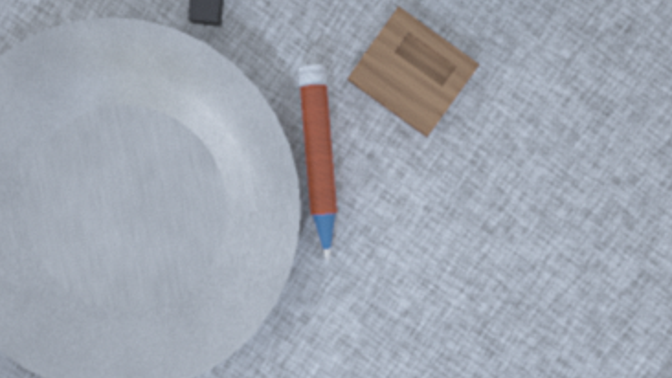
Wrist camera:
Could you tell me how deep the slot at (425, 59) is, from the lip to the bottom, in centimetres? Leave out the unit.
0.6
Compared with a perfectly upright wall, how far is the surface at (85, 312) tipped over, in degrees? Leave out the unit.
72
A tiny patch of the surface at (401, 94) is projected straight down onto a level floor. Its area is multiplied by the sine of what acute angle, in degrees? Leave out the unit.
90
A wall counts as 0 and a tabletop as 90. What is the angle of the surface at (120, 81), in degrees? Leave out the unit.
71
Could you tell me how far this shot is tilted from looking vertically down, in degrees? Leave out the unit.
3
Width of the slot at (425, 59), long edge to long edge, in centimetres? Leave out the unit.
1.6
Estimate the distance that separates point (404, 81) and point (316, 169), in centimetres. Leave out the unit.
8.0
